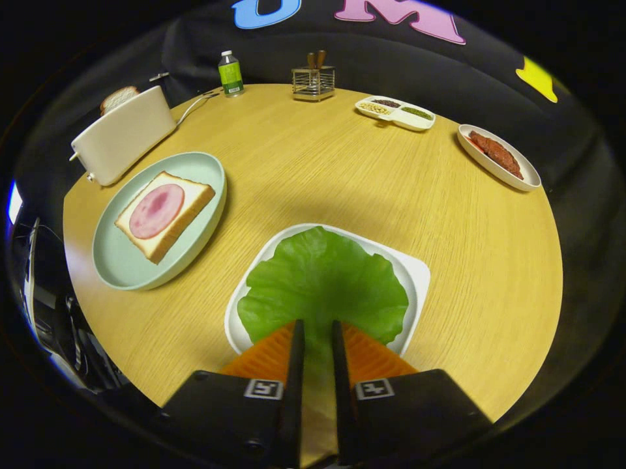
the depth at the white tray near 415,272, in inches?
6.7 inches
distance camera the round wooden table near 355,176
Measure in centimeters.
26.6 centimeters
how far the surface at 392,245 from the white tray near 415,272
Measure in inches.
1.7 inches
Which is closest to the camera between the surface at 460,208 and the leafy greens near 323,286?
The leafy greens near 323,286
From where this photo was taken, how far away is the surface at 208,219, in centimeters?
18.2 centimeters
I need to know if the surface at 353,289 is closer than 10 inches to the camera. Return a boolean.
True
